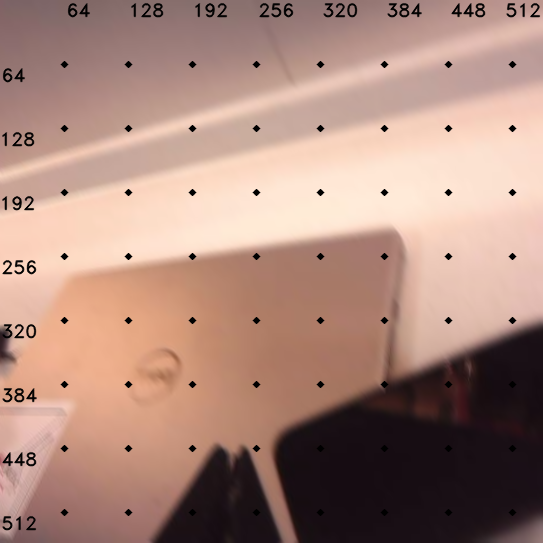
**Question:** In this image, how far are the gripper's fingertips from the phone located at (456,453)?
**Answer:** 184 mm

